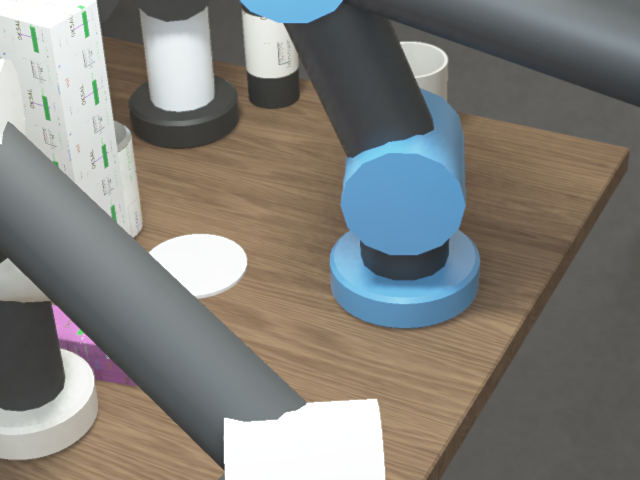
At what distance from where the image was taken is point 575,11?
969mm

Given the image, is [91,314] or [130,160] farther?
[130,160]

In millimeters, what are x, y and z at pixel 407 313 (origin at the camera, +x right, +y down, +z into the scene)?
(77, 65, 1190)

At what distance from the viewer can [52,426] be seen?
1.069 meters

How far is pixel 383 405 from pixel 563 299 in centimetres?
128.0

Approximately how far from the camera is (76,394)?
1094 millimetres

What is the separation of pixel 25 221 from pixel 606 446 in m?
1.397

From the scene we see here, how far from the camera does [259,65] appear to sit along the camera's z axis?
59.60 inches

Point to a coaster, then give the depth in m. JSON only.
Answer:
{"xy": [203, 263], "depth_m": 1.291}

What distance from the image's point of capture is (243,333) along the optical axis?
1207mm

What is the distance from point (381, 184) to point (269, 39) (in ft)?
1.371

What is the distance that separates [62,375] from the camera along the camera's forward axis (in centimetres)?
109.7

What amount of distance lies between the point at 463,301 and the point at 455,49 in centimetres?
200.5

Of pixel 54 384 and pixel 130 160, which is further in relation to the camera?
pixel 130 160

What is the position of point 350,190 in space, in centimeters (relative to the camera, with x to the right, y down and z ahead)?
(2.6, -4.2, 113.4)

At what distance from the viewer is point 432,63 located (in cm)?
146.3

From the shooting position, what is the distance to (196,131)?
1463 millimetres

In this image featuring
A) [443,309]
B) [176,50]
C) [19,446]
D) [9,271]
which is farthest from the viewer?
[176,50]
